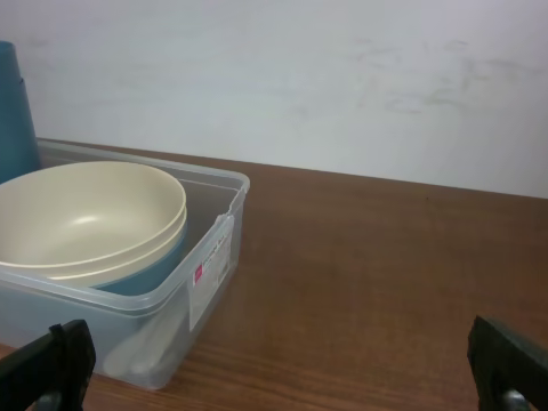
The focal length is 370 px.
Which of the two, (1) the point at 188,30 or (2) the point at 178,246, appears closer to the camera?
(2) the point at 178,246

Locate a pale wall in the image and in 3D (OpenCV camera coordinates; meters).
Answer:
[368,79], at (0.142, -0.190, 0.556)

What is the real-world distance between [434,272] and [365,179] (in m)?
0.24

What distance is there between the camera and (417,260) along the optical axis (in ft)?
1.39

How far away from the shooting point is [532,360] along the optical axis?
72mm

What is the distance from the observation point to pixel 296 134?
61.7cm

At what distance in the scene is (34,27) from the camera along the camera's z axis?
61.5cm

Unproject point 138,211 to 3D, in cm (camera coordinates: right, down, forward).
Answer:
(-14.2, 0.7, 38.9)

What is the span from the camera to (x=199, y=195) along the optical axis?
36.6cm

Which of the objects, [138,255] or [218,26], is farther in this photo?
[218,26]

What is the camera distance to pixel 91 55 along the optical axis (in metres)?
0.62

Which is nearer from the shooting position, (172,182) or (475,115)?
(172,182)

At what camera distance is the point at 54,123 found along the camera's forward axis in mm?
697

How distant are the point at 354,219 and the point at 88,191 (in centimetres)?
32.3

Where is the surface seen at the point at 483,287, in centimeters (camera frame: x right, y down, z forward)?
(21.9, 8.5, 38.6)

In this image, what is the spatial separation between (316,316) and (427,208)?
0.933 ft

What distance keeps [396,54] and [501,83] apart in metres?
0.15

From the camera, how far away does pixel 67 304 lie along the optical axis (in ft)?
0.71
